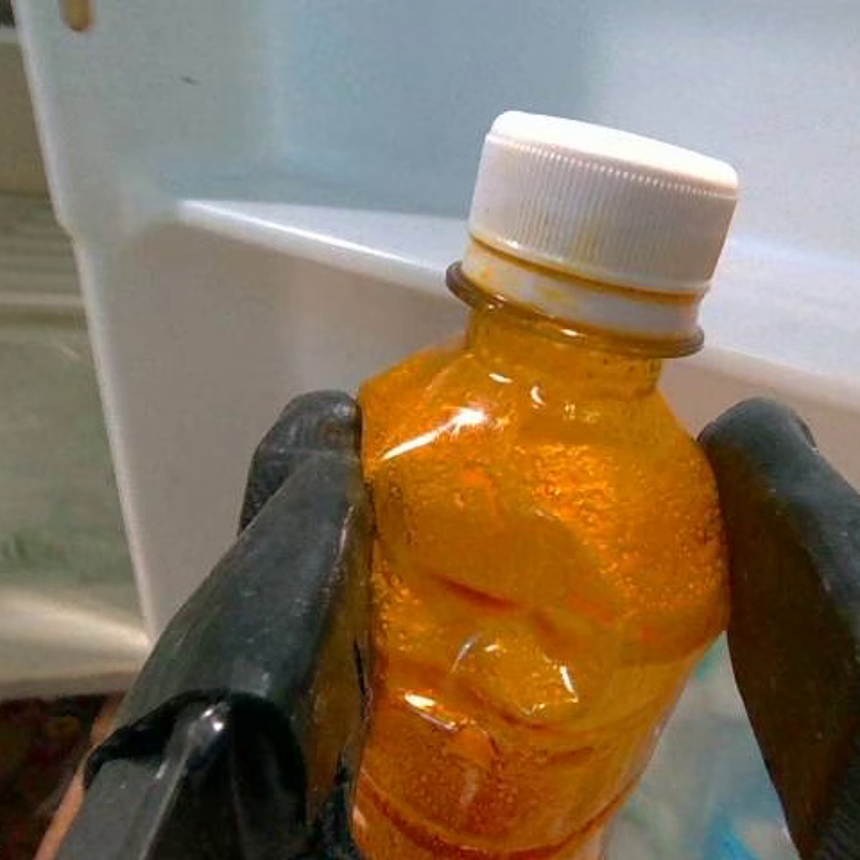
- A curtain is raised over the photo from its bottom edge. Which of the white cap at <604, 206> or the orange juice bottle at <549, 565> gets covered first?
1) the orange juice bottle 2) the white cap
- 1
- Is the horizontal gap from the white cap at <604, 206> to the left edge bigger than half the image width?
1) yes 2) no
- 1
